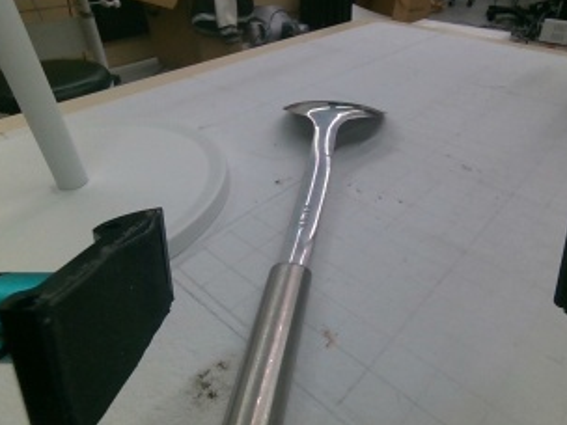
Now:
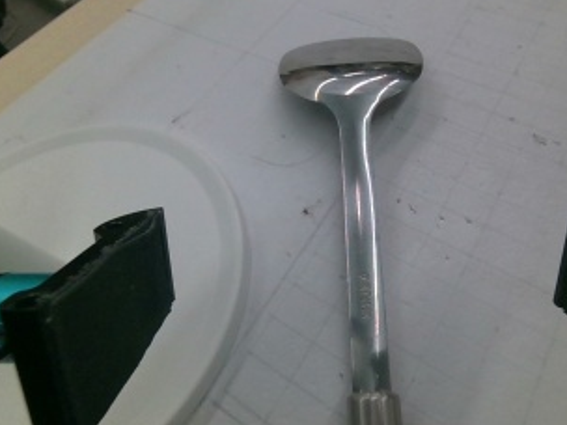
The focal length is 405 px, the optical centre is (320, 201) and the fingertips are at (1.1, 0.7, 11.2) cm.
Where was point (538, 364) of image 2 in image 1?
[433, 283]
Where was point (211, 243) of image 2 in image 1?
[200, 182]
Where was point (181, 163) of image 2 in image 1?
[196, 143]
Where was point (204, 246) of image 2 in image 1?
[193, 183]
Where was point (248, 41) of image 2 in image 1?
[268, 98]
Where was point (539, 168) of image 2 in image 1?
[463, 182]
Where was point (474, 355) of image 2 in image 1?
[383, 271]
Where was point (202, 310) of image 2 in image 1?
[178, 212]
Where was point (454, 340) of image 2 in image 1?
[368, 261]
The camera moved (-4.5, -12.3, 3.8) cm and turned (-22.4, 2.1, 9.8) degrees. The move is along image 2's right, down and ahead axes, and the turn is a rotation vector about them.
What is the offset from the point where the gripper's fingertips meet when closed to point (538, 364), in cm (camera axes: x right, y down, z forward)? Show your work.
Same point in image 1: (433, 283)
Lens distortion: small
With the camera's turn undone = (433, 283) rotated by (22.4, -2.1, -9.8) degrees = (416, 104)
Disparity in y = 104 - 364 = -260 px
Pixels from centre = 104 - 201 = -97 px
Depth = (focal length × move down - pixels from centre × move ahead) / disparity = (405 × (-12.3) - (-97) × 3.8) / (-260) = (-4981.5 - (-368.6)) / (-260) = -4612.9 / (-260) = 17.7 cm
Right of the camera = (x - centre x) × depth / focal length = (538 - 320) × 17.7 / 405 = 9.5 cm
Down from the camera = (y - centre y) × depth / focal length = (364 - 201) × 17.7 / 405 = 7.1 cm
Offset = (right, down, depth) - fingertips = (9.5, 7.1, 17.7) - (1.1, 0.7, 11.2) = (8.4, 6.4, 6.5) cm
Would the fingertips close on that exact spot? no
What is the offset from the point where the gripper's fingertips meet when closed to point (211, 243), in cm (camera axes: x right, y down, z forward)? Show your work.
Same point in image 1: (200, 182)
Lens distortion: small
With the camera's turn undone = (200, 182) rotated by (22.4, -2.1, -9.8) degrees = (155, 37)
Disparity in y = 37 - 243 = -206 px
Pixels from centre = 37 - 201 = -164 px
Depth = (focal length × move down - pixels from centre × move ahead) / disparity = (405 × (-12.3) - (-164) × 3.8) / (-206) = (-4981.5 - (-623.2)) / (-206) = -4358.3 / (-206) = 21.2 cm
Right of the camera = (x - centre x) × depth / focal length = (211 - 320) × 21.2 / 405 = -5.7 cm
Down from the camera = (y - centre y) × depth / focal length = (243 - 201) × 21.2 / 405 = 2.2 cm
Offset = (right, down, depth) - fingertips = (-5.7, 2.2, 21.2) - (1.1, 0.7, 11.2) = (-6.8, 1.5, 10.0) cm
Would the fingertips close on that exact spot? no
